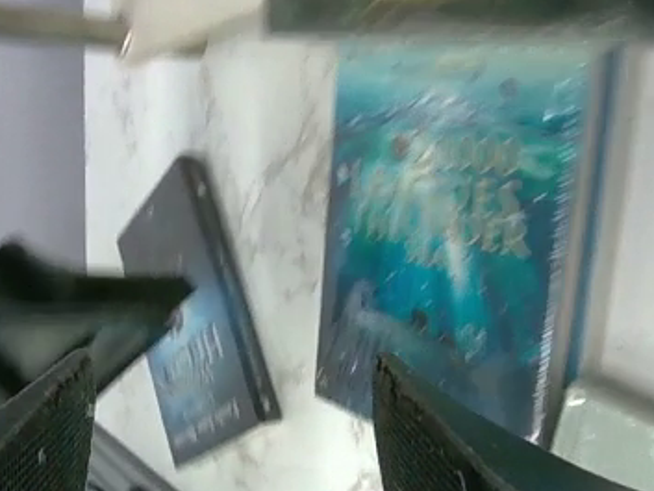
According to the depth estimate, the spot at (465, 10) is 20 cm from the camera.
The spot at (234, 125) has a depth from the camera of 53 cm.
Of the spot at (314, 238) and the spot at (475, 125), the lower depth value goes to the spot at (475, 125).
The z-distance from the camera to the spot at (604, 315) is 32 cm.
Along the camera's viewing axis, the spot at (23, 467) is 9 cm out.
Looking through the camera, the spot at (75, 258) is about 86 cm away.
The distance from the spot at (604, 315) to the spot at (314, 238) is 20 cm.
